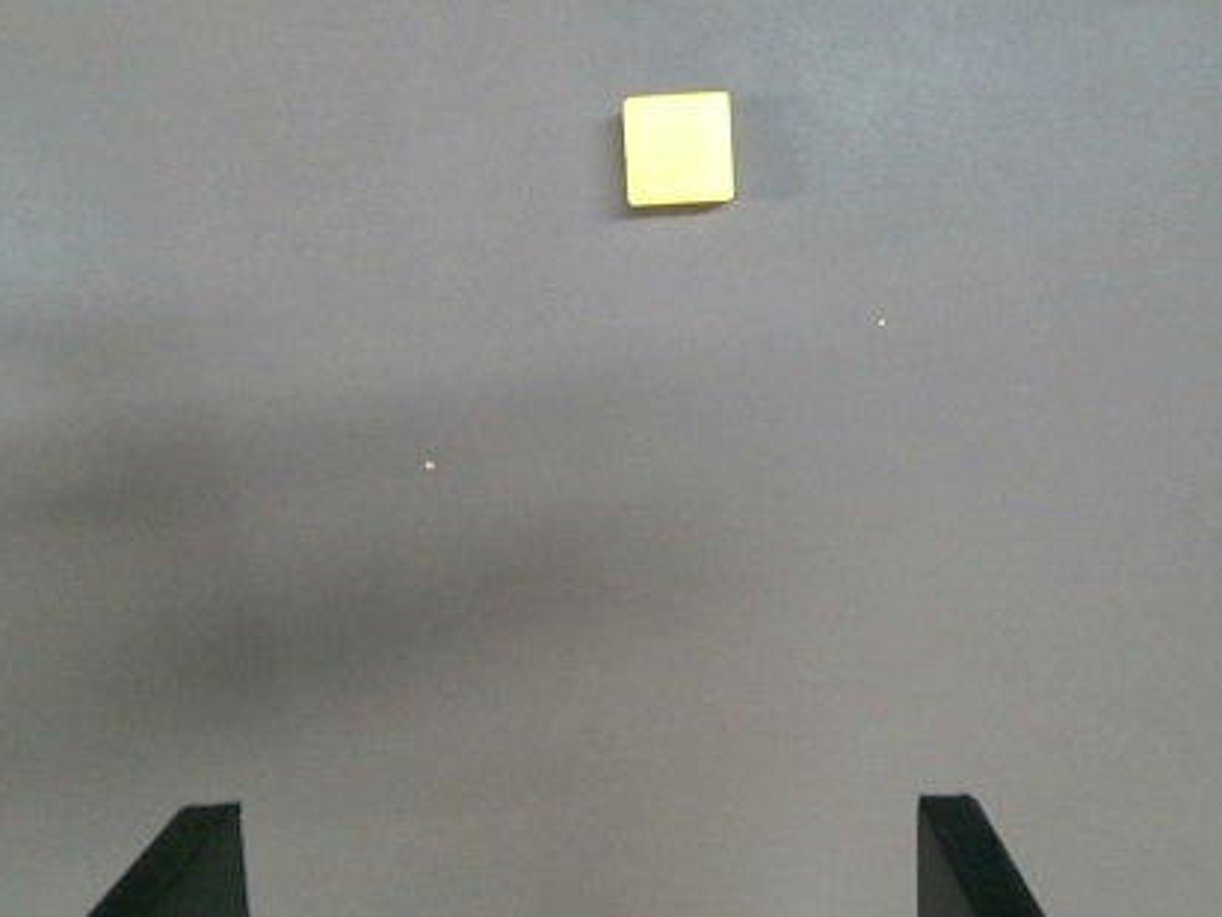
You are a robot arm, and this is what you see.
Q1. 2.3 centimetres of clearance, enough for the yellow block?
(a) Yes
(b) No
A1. b

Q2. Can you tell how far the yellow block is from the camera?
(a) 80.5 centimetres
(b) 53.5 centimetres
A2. b

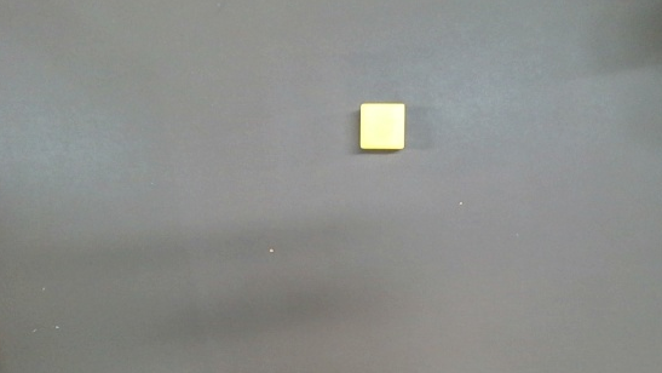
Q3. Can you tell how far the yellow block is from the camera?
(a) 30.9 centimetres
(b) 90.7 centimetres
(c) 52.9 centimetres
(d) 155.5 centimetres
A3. c

